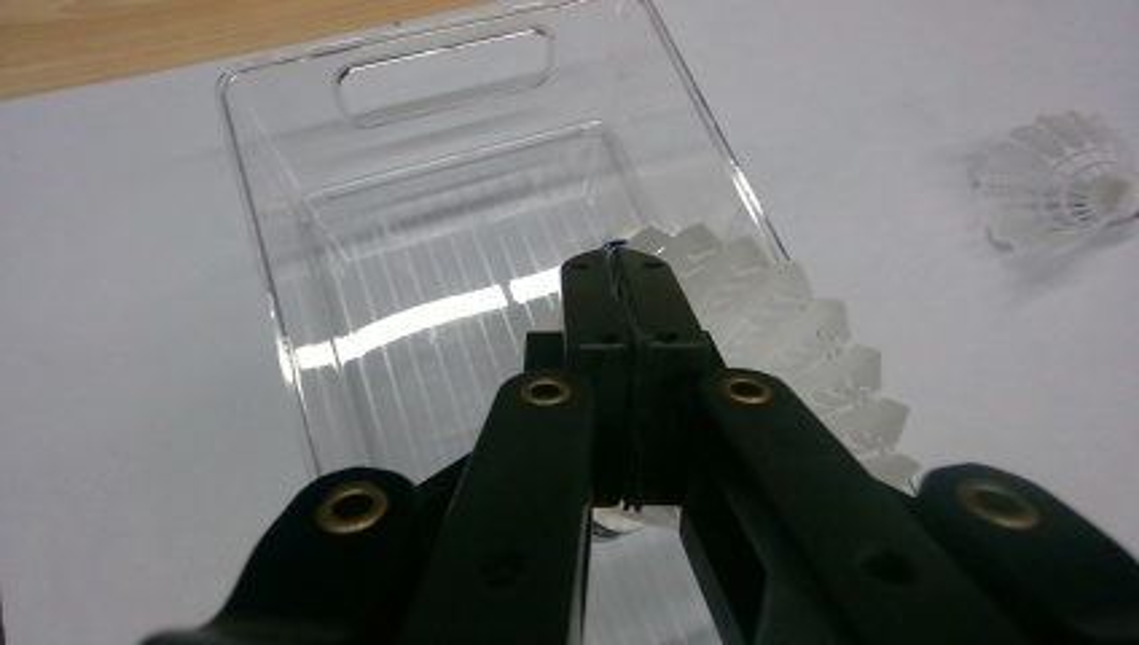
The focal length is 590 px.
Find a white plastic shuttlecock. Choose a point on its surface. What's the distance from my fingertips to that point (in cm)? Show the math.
Where the fingertips would meet: pixel (621, 333), depth ≈ 11.2 cm
White plastic shuttlecock: pixel (1057, 178), depth ≈ 30.9 cm
Forward = object depth - fingertip depth = 30.9 - 11.2 = 19.7 cm
Right of the fingertips ≈ 25.0 cm
Down from the fingertips ≈ -7.9 cm
Distance = √(forward² + right² + down²) = √(19.7² + 25.0² + (-7.9)²) = 32.8 cm
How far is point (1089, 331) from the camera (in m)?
0.281
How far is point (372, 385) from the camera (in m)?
0.237
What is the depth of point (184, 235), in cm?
25.0
